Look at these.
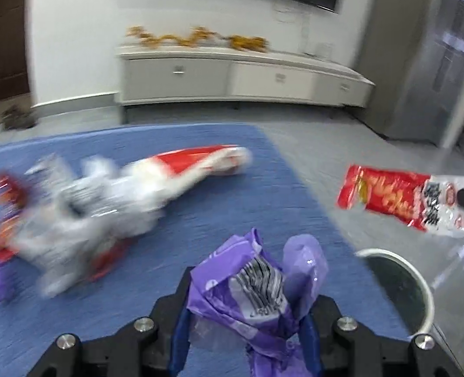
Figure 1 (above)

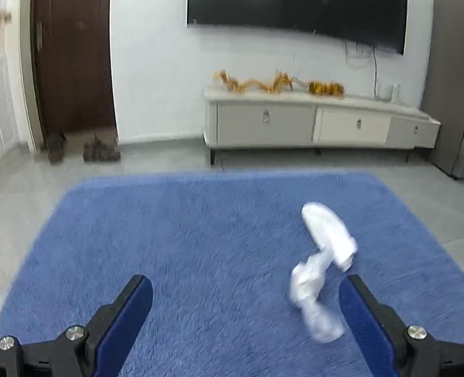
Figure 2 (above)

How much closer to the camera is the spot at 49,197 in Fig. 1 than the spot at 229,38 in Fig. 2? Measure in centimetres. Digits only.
127.5
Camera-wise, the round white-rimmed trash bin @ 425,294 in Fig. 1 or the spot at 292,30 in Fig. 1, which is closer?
round white-rimmed trash bin @ 425,294 in Fig. 1
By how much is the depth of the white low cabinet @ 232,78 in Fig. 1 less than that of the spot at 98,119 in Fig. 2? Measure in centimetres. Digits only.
70.1
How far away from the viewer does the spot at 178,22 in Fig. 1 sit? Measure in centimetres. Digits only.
139.9
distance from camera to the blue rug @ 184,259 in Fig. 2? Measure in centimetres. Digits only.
30.6
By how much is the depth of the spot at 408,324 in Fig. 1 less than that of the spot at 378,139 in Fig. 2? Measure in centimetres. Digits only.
119.7
